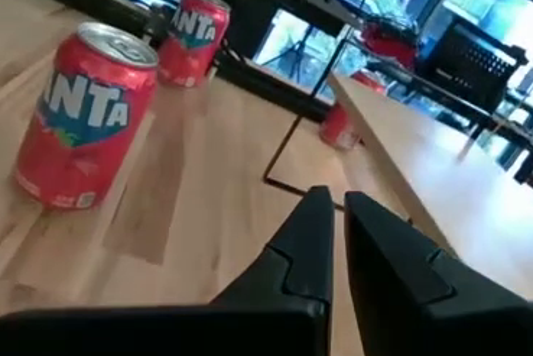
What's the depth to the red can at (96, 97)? About 29.1 cm
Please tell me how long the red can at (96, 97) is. About 13.0 cm
